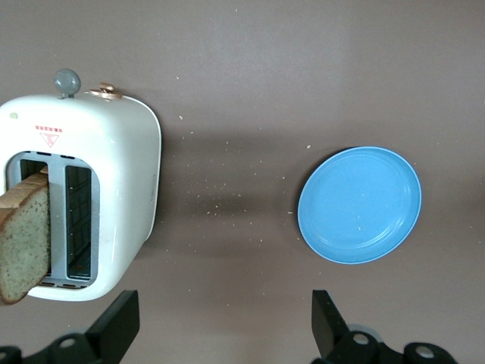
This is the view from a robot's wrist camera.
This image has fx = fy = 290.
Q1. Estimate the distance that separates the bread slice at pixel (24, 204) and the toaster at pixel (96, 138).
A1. 8.5 cm

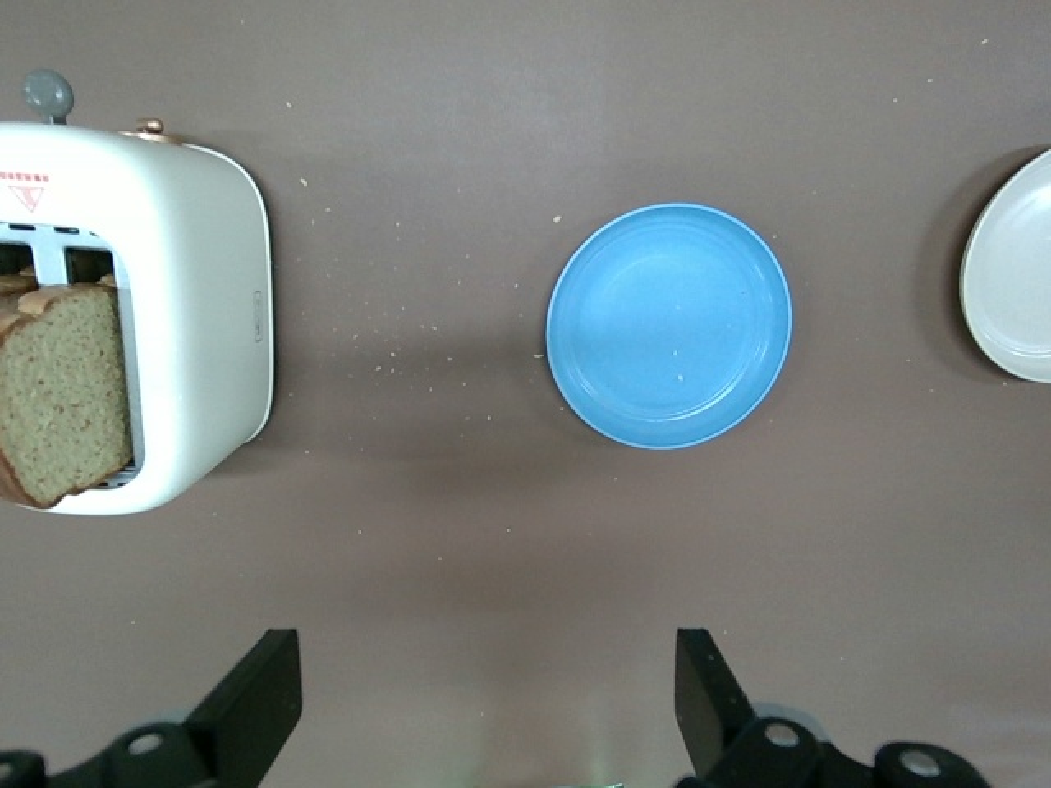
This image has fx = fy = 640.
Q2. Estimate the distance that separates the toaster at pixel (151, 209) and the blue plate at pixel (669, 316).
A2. 36.7 cm

